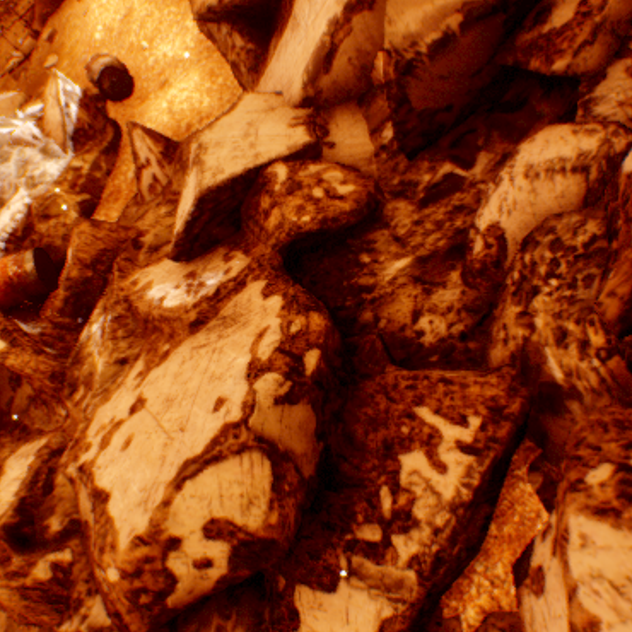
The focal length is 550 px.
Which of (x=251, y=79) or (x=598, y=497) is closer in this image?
(x=598, y=497)

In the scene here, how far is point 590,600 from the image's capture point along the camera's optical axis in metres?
1.82

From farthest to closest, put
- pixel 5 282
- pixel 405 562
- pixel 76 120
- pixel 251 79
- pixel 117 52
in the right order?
pixel 117 52
pixel 76 120
pixel 251 79
pixel 5 282
pixel 405 562

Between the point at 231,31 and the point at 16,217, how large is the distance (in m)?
3.46

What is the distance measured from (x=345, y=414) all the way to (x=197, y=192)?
2.15 meters

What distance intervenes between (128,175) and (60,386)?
3.29m

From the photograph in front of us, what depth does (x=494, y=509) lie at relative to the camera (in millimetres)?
2871

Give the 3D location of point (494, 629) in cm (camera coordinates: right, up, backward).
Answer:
(84, -147, -269)

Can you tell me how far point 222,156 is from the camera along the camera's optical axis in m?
4.49

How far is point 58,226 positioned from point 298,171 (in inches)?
156

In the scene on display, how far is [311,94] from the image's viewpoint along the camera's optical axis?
4.75 meters

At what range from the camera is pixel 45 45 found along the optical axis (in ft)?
35.3

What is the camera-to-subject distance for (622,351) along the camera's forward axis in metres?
2.44

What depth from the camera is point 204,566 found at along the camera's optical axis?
257cm

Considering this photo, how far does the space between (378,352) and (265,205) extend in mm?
1496

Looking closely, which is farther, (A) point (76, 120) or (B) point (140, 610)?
(A) point (76, 120)

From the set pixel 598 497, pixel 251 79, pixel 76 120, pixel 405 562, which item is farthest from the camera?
pixel 76 120

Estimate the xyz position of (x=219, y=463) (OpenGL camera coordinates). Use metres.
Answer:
(-0.45, -0.68, -2.56)

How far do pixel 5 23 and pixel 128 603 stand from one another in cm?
1608

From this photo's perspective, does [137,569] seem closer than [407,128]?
Yes

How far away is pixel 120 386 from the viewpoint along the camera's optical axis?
3.92 m

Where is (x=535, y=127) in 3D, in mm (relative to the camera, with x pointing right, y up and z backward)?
(1456, 1266, -3651)

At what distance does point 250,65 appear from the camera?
20.6ft
